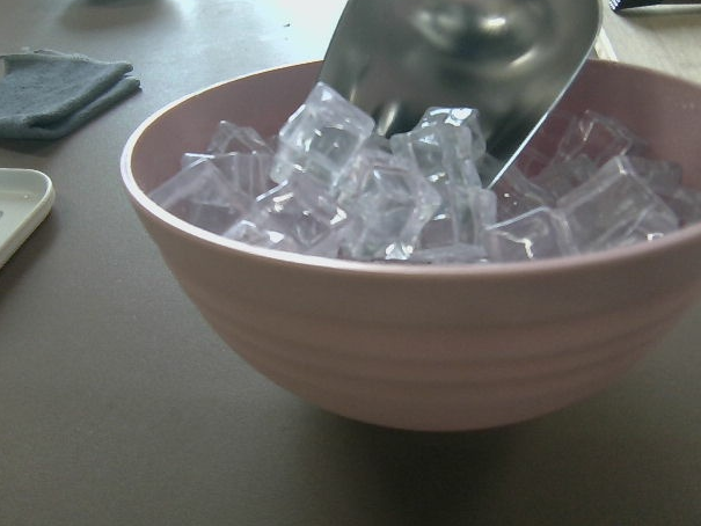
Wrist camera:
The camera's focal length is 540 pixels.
Question: Does the camera see the point at (267, 280) from a shorter distance than the point at (60, 224)? Answer yes or no.
Answer: yes

Question: Estimate the distance from the camera to the point at (168, 369). [m] Digits only.
Answer: 0.243

Question: Between the point at (157, 413) and the point at (545, 306), which is further from where the shot was taken?
Answer: point at (157, 413)

Question: Is the point at (692, 163) at a shallower depth than the point at (351, 90)? Answer yes or no.
Answer: yes

